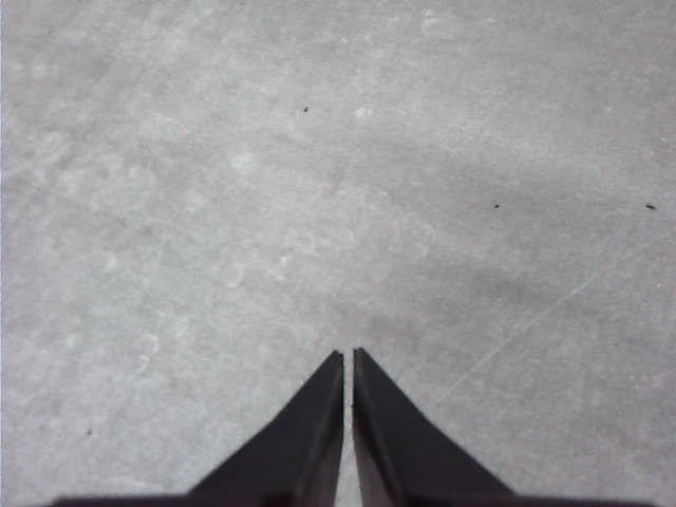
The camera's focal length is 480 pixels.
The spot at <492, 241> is 0.0 inches above the floor.
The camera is 10.7 inches above the floor.
